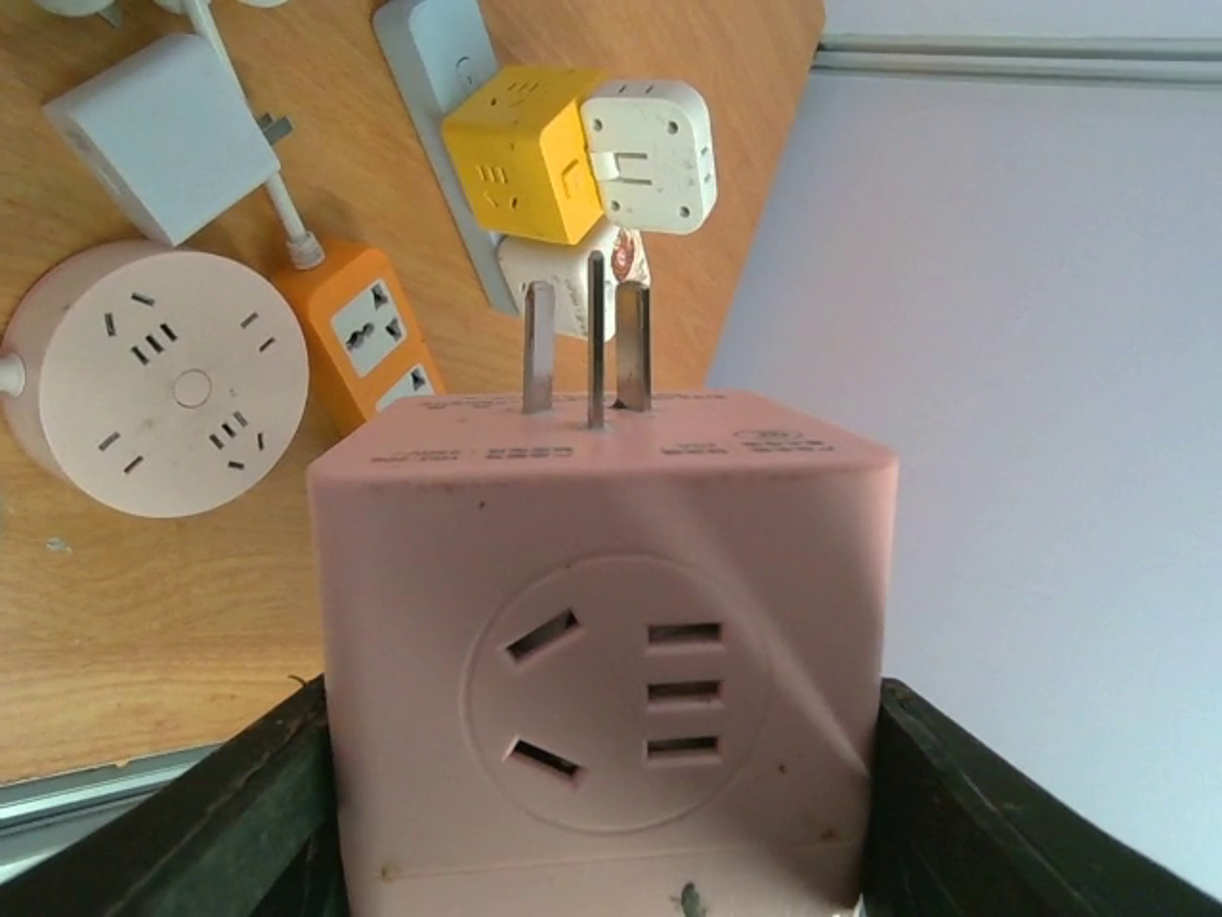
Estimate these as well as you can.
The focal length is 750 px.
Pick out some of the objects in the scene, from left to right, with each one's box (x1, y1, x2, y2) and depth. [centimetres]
- round white socket adapter: [0, 241, 309, 518], 26.2 cm
- gray power strip: [0, 745, 216, 883], 30.1 cm
- white plug adapter: [44, 34, 279, 245], 24.2 cm
- yellow cube power socket: [273, 241, 445, 436], 33.5 cm
- gray power strip: [372, 0, 521, 317], 32.8 cm
- yellow cube power socket: [441, 65, 603, 245], 32.2 cm
- white plug adapter: [498, 220, 651, 340], 38.6 cm
- white plug adapter: [580, 80, 718, 235], 31.7 cm

